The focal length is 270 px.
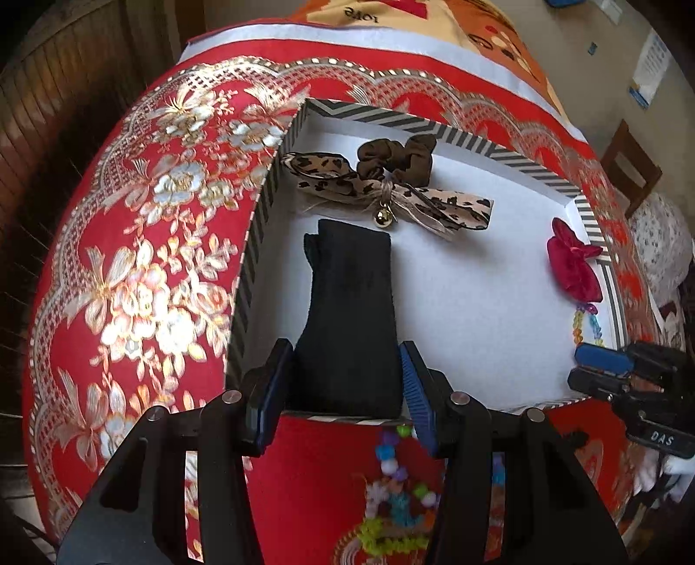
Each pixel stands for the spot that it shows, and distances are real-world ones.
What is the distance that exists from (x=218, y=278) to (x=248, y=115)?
181 mm

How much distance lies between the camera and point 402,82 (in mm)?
237

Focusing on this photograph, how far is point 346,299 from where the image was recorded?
0.438 feet

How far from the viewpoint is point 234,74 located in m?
0.219

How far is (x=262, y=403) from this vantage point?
2.94 inches

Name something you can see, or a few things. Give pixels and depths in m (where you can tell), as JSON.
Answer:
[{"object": "brown scrunchie", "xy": [400, 158], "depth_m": 0.172}, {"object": "striped-rim box", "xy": [434, 124]}, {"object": "bell", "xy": [382, 217], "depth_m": 0.171}, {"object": "red floral cloth", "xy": [143, 260], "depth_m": 0.153}]

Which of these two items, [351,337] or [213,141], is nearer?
[351,337]

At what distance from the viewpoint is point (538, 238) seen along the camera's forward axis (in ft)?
0.658

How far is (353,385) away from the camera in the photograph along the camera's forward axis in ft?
0.382

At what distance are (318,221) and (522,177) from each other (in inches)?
8.76

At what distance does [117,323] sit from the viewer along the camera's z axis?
5.25 inches

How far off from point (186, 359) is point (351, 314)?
0.101 metres

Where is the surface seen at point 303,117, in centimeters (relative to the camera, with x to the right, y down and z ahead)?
(-3.2, -13.4, 18.3)

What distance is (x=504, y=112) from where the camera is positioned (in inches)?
10.35

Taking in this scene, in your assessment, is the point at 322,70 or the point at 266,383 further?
the point at 322,70

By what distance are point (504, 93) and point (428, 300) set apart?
0.351m

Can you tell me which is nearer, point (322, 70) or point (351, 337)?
point (351, 337)

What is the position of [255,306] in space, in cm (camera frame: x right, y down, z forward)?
(-4.8, 1.1, 14.0)
